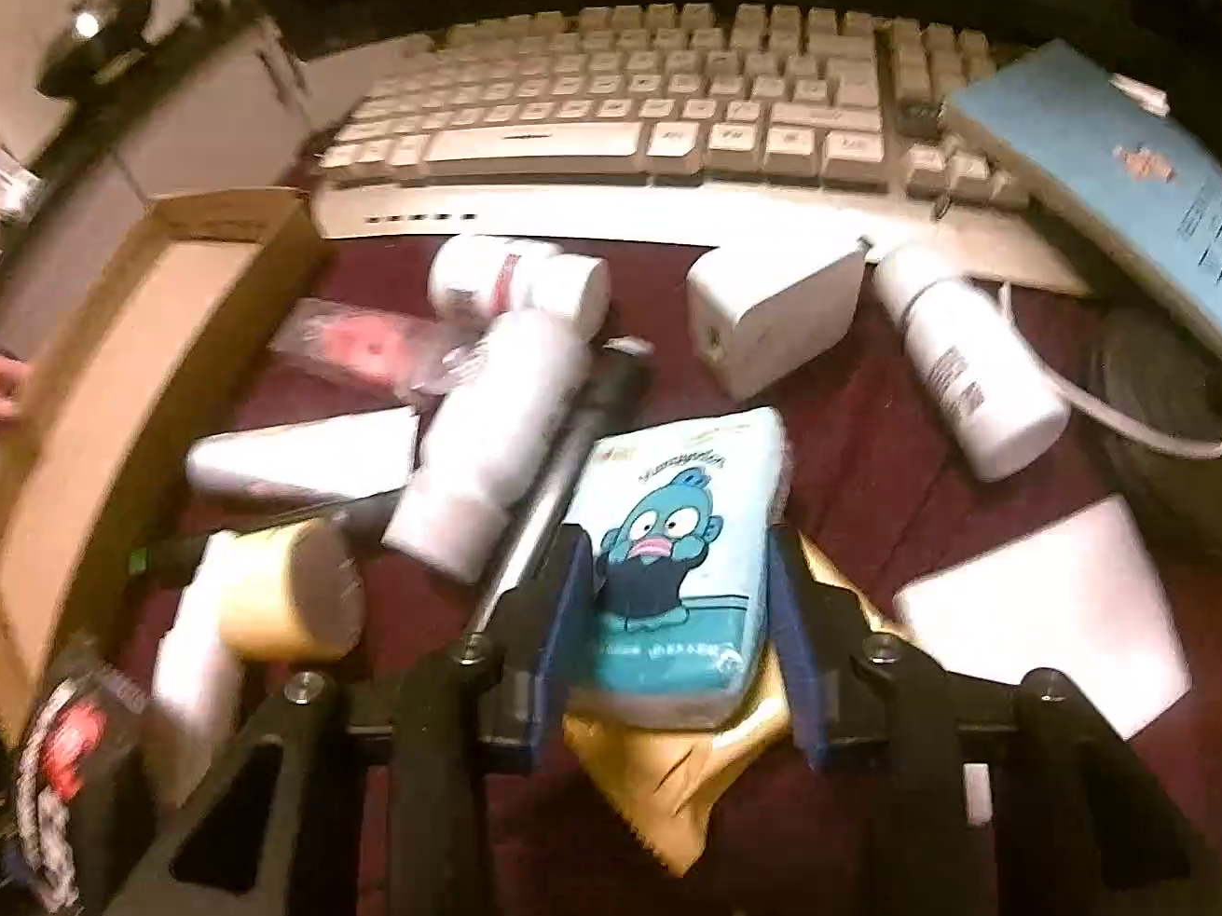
1. Viewing this image upside down (turned, not mirrored), which side of the gold packet at (x=683, y=775) is the blue book on, left or right?
left
2. After the wrist spins the camera half a turn around its viewing axis, where would the yellow jar be relative to the blue book: right or left?
right
3. Ranking the objects by how close they appear to the image's bottom edge, closest first, does the white charger rank above the blue tissue pack?
no
4. To touch the gold packet at (x=683, y=775), would the camera have to travel farther than the white charger is from it?
no
5. If they were exactly equal in size, which would fill more of the frame: the blue tissue pack or the blue book?
the blue tissue pack
6. Which piece, left or right, would the yellow jar land in if the picture were sliced top to bottom at a point between the yellow jar and the gold packet at (x=683, y=775)?
left
